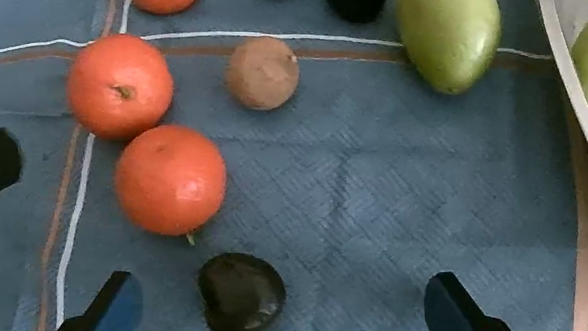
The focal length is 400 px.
If someone meant to list the green fruit located at (447, 8) and the small brown nut-like fruit located at (261, 70) from left to right but mistakenly went right to left, which would they name first, the small brown nut-like fruit located at (261, 70) or the green fruit located at (447, 8)?
the green fruit
Swiping on a touchscreen showing this image from the small brown nut-like fruit located at (261, 70) straight over to the green fruit located at (447, 8), would the swipe go right or left?
right
